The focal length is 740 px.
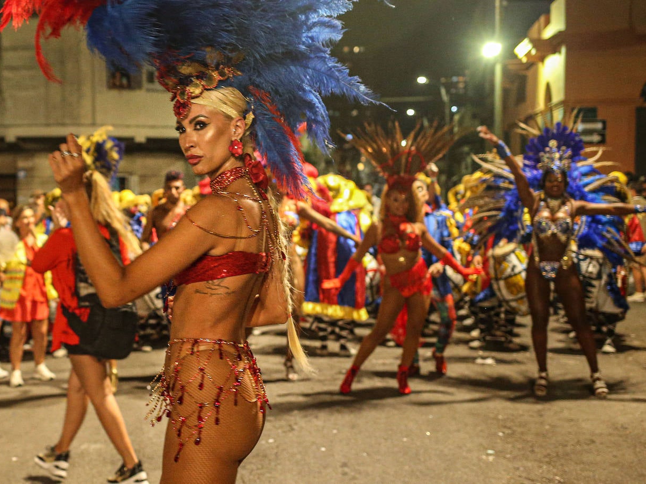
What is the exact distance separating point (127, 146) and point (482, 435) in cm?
2097

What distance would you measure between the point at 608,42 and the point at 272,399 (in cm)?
1435

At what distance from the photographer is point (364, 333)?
37.6 feet

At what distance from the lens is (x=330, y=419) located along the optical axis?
6.42 metres

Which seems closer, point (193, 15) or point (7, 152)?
point (193, 15)

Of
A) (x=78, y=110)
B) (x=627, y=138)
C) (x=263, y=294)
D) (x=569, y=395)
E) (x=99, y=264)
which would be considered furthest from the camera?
(x=78, y=110)

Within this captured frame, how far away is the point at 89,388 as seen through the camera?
464 cm

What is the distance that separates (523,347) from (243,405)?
8.21 metres

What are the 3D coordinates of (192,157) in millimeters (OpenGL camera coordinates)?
(-466, 303, -2631)

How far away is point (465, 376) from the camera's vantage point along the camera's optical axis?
827 centimetres

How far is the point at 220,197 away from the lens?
8.46ft

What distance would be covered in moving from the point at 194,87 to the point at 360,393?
5214 mm

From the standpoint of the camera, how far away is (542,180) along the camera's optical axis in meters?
7.66

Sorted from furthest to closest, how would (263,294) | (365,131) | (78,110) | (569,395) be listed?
(78,110) > (365,131) > (569,395) > (263,294)

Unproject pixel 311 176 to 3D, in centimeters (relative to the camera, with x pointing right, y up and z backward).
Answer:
(-14, 77, -866)

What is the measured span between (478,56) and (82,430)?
21.5 metres

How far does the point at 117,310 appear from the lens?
4824 mm

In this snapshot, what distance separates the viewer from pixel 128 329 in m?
4.86

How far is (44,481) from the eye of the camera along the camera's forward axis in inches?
193

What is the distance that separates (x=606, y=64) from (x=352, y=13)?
54.6ft

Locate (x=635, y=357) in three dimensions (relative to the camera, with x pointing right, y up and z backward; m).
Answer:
(3.90, -1.44, -9.31)

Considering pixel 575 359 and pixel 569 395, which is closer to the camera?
pixel 569 395
